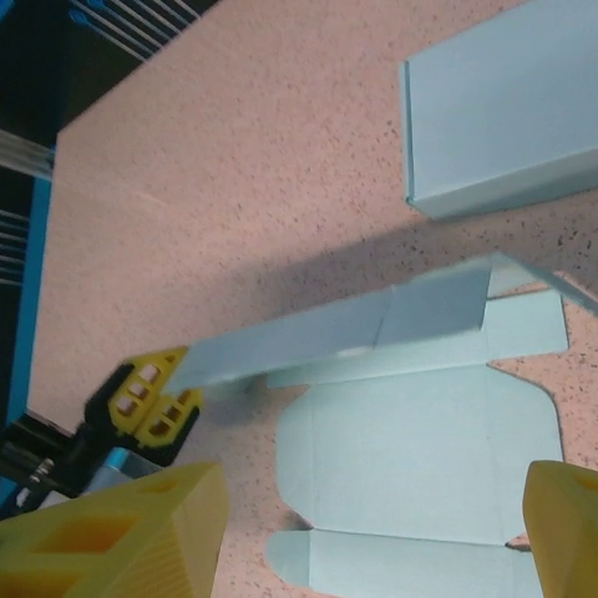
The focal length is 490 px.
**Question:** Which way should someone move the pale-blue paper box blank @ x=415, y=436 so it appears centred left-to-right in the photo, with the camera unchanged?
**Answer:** left

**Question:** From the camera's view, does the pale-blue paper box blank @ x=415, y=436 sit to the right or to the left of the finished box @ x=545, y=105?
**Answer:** left

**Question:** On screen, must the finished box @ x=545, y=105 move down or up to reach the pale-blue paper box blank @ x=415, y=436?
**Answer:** down

